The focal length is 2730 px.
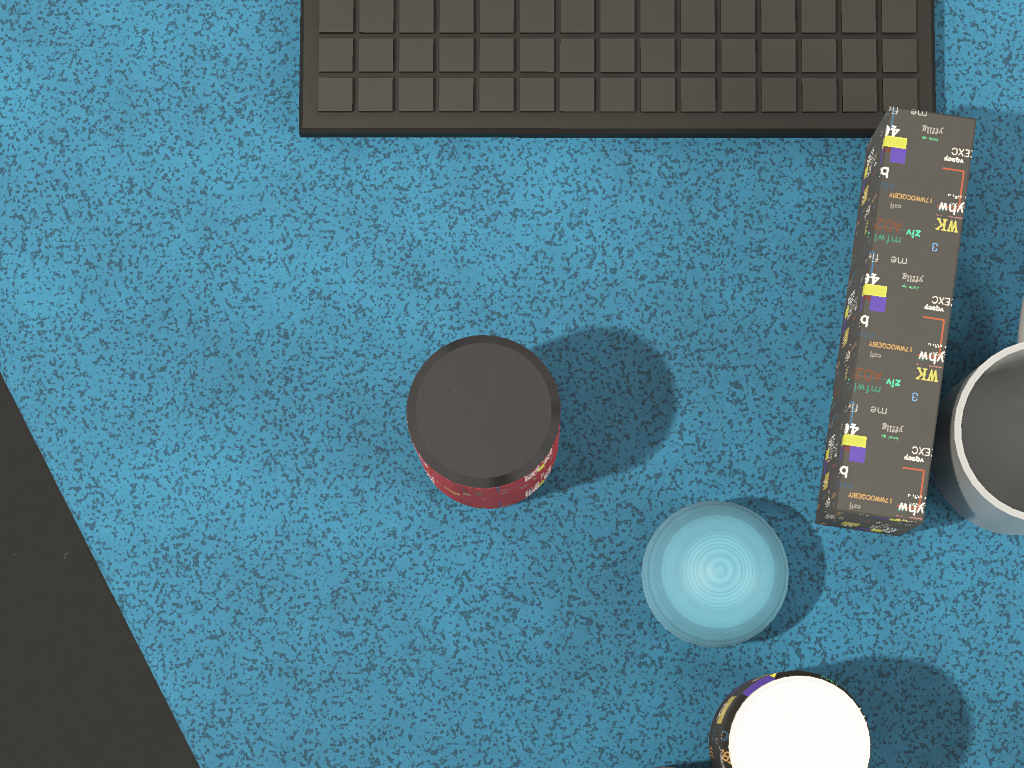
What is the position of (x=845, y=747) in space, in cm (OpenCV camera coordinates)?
(14.1, 15.3, 115.2)

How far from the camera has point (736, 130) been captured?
1.29 meters

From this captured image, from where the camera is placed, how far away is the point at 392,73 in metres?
1.29

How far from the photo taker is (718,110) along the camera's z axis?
1.29 metres

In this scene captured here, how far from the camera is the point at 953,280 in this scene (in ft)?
3.95

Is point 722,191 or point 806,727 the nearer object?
point 806,727

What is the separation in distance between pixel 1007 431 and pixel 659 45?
0.24 metres

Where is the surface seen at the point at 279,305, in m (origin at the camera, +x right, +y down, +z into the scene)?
(-0.110, -0.037, 1.292)

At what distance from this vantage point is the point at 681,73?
1290mm

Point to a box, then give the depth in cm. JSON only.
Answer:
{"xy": [896, 322], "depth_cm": 120.1}

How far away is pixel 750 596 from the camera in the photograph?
1.21 m

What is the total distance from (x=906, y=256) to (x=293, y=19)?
32.0 centimetres

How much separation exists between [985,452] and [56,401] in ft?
1.43

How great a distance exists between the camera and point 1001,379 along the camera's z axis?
4.201 feet

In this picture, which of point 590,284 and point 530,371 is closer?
point 530,371

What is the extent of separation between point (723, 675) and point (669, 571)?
0.259 feet

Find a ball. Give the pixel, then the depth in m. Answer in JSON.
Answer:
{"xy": [715, 574], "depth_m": 1.208}

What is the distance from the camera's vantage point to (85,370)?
128.9 centimetres
